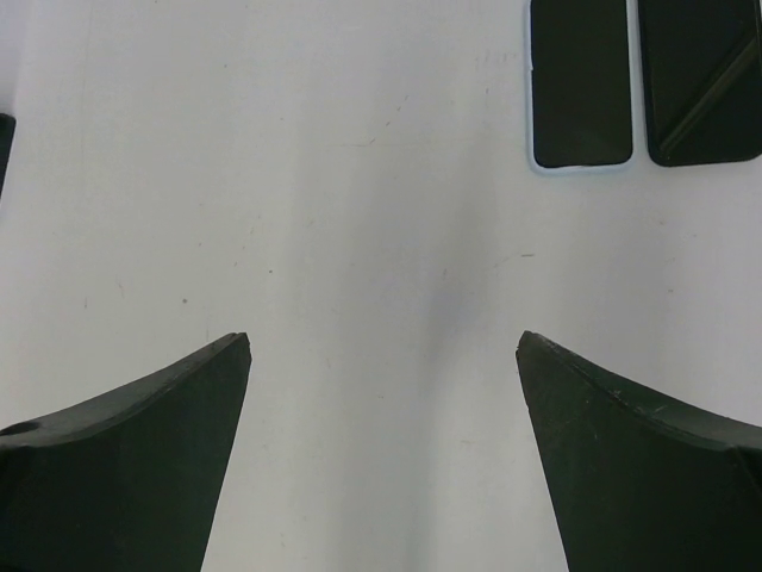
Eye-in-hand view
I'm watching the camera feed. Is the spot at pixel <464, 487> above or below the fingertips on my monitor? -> below
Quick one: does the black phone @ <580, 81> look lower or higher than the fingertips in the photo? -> higher
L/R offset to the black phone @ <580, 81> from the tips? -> right 14.8 centimeters
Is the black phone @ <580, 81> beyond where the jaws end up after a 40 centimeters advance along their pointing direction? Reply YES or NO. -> NO
